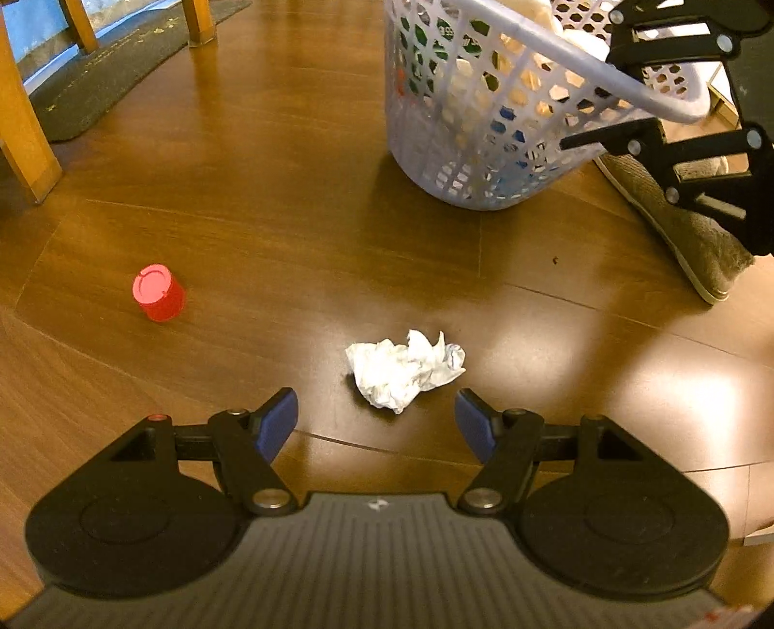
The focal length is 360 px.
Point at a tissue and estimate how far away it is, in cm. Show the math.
Pixel: (391, 374)
Edge pixels: (356, 383), (464, 358)
Apparent size = √((464 - 356)² + (383 - 358)²) = 111 px
Physical size ≈ 6.2 cm
Depth = focal length · physical size / apparent size = 360 · 6.2 / 111 = 20.1 cm
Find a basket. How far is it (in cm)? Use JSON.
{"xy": [479, 110], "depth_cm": 16.9}
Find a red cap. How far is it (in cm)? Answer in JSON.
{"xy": [157, 291], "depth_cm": 20.9}
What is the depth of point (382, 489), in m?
0.196
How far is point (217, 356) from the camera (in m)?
0.221
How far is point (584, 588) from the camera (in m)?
0.034
